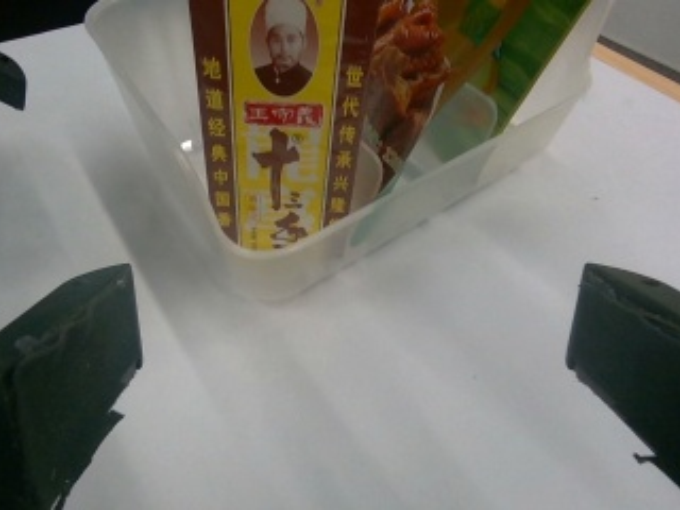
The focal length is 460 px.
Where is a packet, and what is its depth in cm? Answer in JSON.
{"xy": [294, 175], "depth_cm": 18.3}
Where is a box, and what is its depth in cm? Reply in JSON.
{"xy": [137, 28], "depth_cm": 22.2}
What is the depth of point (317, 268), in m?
0.208
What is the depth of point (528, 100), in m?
0.293
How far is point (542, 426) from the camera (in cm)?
18.8
